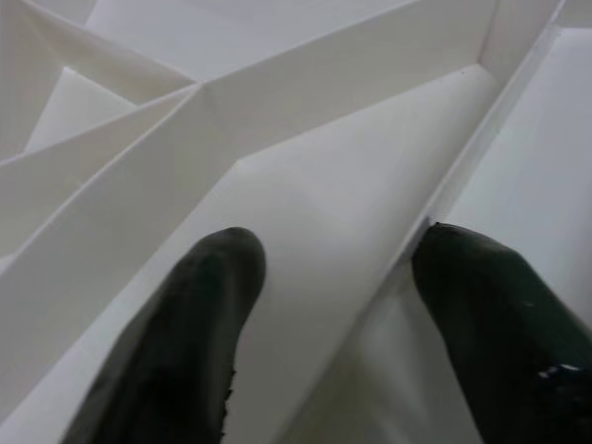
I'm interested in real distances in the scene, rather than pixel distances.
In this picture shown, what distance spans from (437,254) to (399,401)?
0.04m

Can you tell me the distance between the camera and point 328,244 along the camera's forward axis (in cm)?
12.3

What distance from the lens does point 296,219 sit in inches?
5.19

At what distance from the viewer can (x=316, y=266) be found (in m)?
0.12

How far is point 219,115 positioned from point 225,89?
0.01 metres

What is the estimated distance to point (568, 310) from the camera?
6.6 cm

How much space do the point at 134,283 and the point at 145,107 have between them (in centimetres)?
5.7

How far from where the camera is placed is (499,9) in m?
0.13

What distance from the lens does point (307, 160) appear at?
0.14 m

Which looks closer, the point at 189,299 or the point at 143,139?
the point at 189,299

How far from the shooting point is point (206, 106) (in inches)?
5.23

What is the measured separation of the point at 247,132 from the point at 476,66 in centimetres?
8.7

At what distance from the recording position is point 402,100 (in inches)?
5.76

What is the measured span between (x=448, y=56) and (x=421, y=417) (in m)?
0.12

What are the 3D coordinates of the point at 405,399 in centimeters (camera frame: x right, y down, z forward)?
(2.6, 4.2, 9.4)

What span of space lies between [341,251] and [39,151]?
97 millimetres

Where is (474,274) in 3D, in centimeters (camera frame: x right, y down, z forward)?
(3.3, 1.0, 7.3)

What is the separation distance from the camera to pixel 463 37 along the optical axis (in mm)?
138

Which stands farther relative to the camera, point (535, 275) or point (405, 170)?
point (405, 170)

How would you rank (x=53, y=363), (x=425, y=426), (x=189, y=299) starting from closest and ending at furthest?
1. (x=189, y=299)
2. (x=425, y=426)
3. (x=53, y=363)

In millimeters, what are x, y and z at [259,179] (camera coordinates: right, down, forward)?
(-13, -16, 145)

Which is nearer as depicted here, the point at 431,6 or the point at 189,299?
the point at 189,299

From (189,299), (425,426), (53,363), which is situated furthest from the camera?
(53,363)
